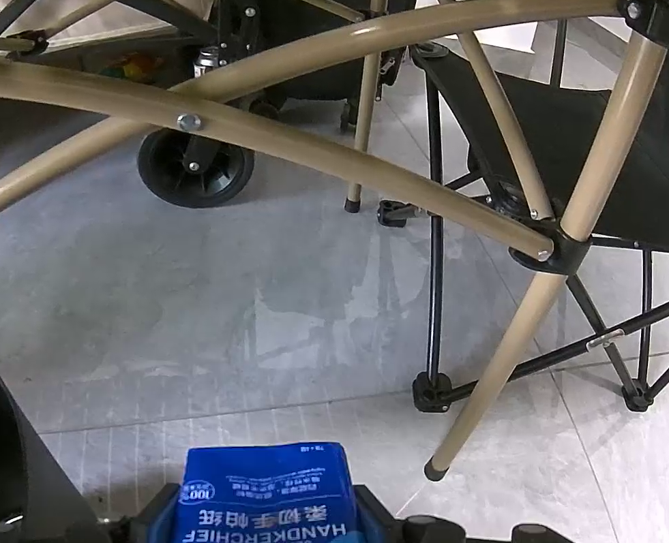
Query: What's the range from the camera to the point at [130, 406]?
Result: About 50.2 centimeters
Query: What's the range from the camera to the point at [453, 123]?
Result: About 106.8 centimeters
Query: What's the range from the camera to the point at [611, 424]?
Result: About 56.6 centimeters
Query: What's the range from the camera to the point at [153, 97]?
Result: About 17.1 centimeters
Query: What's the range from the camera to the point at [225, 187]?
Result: About 72.0 centimeters
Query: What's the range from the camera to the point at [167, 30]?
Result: About 61.3 centimeters
